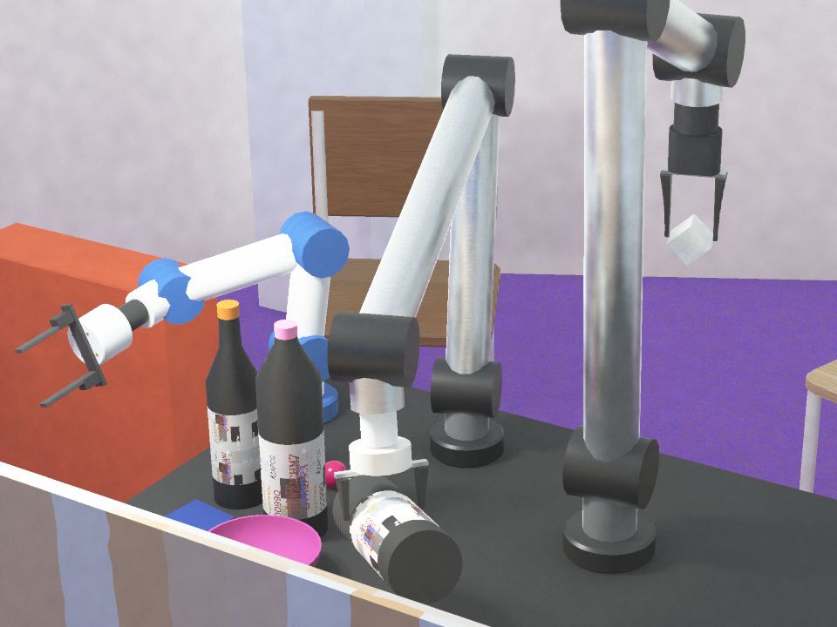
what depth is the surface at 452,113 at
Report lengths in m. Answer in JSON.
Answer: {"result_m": 2.35}
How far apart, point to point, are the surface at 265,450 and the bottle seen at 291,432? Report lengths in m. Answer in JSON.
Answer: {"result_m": 0.05}
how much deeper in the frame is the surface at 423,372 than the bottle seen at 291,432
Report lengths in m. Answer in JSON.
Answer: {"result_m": 2.22}
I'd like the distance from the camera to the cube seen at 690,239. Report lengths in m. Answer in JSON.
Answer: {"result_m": 2.45}
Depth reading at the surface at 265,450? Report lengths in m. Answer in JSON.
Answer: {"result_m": 2.31}
